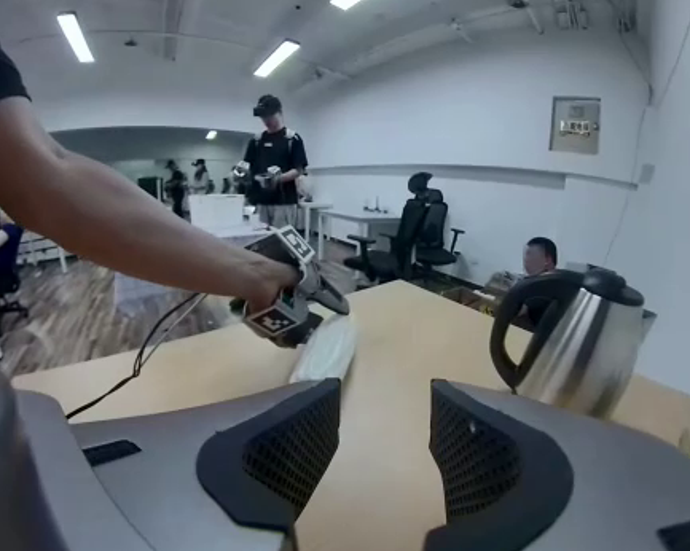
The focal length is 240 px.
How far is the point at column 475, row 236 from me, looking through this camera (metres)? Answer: 2.47 meters
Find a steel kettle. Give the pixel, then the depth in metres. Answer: column 572, row 341, 0.21 meters
